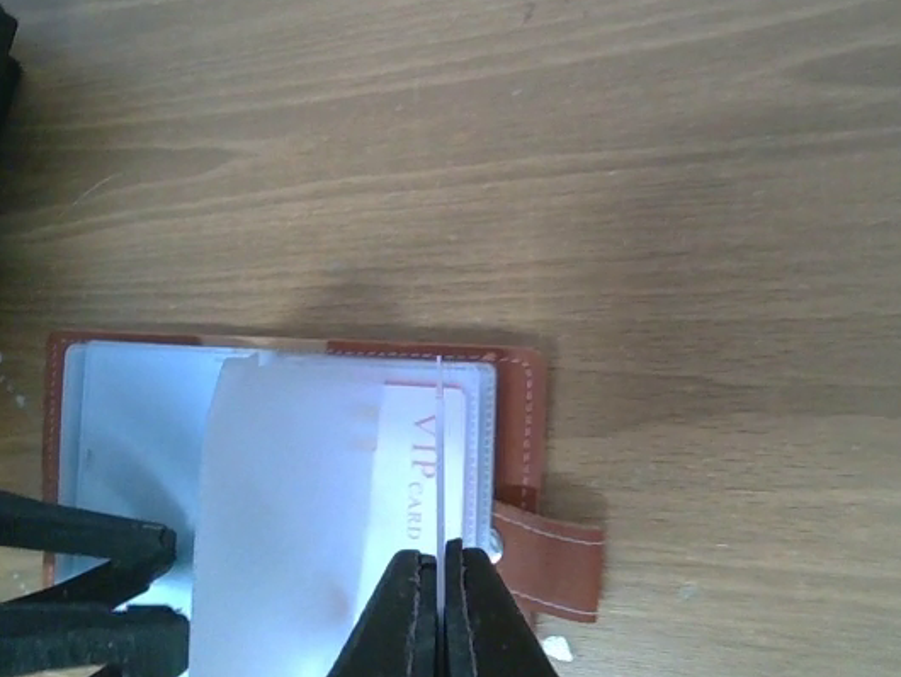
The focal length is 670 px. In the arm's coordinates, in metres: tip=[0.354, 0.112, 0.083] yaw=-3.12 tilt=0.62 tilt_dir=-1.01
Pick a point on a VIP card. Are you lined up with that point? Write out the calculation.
VIP card: pixel (422, 451)
Going straight down, the gripper lands at: (539, 511)
Error right in the image ~ -0.020 m
Error up in the image ~ 0.015 m
Image right, in the arm's axes = (cos(yaw), sin(yaw)) = (cos(-3.12), sin(-3.12)) = (-1.000, -0.022)
Image up, in the arm's axes = (-sin(yaw), cos(yaw)) = (0.022, -1.000)
Move = error right * image right + error up * image up = -0.020 * (-1.000, -0.022) + 0.015 * (0.022, -1.000) = (0.020, -0.015) m
Target = tip + move = (0.354, 0.112) + (0.020, -0.015) = (0.374, 0.097) m
Distance to move = sqrt(0.020**2 + (-0.015)**2) = 0.025 m
Lined up (within 0.02 m)? 0.025 >= 0.02, so no
